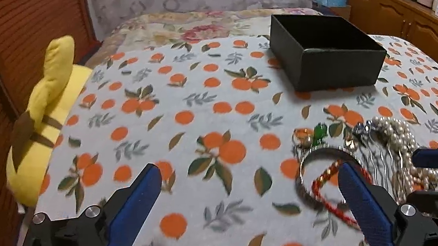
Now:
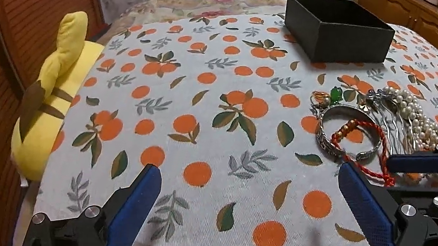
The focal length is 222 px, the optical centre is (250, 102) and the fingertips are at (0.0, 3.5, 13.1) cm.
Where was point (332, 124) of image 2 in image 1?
[314, 167]
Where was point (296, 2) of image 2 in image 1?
[279, 25]
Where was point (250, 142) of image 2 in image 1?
[226, 192]
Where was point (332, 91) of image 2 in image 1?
[316, 129]
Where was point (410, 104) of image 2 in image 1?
[401, 136]
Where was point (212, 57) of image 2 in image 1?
[191, 91]
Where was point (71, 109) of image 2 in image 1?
[55, 150]
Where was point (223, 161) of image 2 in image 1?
[198, 213]
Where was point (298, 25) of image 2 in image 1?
[282, 50]
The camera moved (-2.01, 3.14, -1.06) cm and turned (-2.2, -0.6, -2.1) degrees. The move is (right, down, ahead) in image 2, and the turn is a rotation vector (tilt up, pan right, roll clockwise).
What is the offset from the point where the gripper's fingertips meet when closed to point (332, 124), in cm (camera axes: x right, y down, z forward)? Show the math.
In image 1: (314, 167)
Lens distortion: too large to triangulate
Estimated depth ≈ 19.5 cm
Right of the camera ≈ 7.6 cm
Down from the camera ≈ 2.1 cm
Offset = (right, down, depth) - fingertips = (7.6, 2.1, 19.5) - (0.0, 3.5, 13.1) = (7.6, -1.4, 6.4) cm
Between the fingers? no
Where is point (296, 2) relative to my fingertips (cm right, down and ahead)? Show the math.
In image 1: (279, 25)
Lens distortion: too large to triangulate
Estimated depth ≈ 29.4 cm
Right of the camera ≈ 6.7 cm
Down from the camera ≈ -14.5 cm
Offset = (right, down, depth) - fingertips = (6.7, -14.5, 29.4) - (0.0, 3.5, 13.1) = (6.7, -18.0, 16.3) cm
Between the fingers? no
